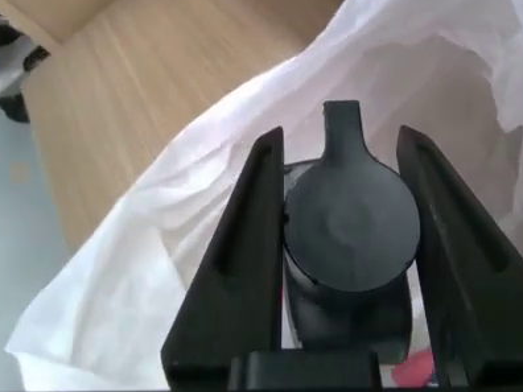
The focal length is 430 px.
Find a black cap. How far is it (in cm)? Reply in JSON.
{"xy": [353, 227], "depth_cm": 9.0}
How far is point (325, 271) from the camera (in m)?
0.086
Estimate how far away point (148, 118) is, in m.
0.403
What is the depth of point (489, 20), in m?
0.183
